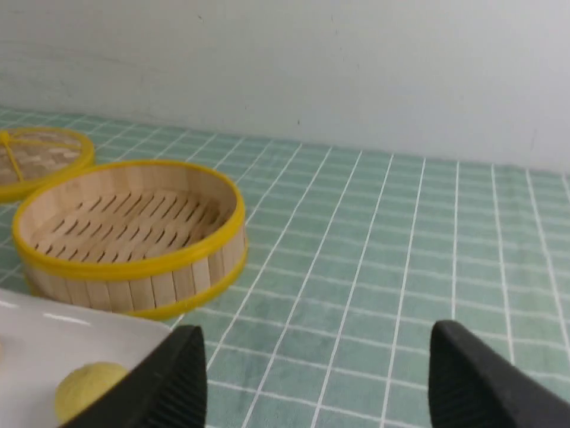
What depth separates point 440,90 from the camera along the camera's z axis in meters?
0.754

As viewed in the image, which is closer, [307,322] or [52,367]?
[52,367]

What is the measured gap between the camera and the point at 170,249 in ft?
1.838

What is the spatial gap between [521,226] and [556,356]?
0.743 ft

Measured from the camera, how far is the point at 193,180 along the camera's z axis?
2.089 feet

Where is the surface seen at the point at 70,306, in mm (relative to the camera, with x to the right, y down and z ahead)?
(-191, 82, 484)

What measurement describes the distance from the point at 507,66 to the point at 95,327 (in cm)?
59.3

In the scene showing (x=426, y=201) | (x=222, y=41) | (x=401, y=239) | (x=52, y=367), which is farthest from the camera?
(x=222, y=41)

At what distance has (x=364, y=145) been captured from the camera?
83.7cm

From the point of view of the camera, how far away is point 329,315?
0.510 m

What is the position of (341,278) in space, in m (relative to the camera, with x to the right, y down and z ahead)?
(0.059, 0.068, 0.560)

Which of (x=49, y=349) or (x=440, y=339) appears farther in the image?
(x=49, y=349)

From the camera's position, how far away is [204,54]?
2.743 ft

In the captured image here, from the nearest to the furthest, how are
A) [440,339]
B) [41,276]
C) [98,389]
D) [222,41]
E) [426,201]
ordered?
[440,339] → [98,389] → [41,276] → [426,201] → [222,41]

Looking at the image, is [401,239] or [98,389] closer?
[98,389]

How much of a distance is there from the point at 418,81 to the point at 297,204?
9.79 inches

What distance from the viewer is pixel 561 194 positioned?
2.363 ft

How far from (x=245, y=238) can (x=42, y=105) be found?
0.616 m

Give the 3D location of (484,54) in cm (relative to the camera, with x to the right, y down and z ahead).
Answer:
(26.2, -21.0, 71.2)

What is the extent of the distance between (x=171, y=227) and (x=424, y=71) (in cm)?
41.2

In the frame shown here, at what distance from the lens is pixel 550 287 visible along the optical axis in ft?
1.796

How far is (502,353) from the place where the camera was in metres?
0.465

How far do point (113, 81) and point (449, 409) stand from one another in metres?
0.911
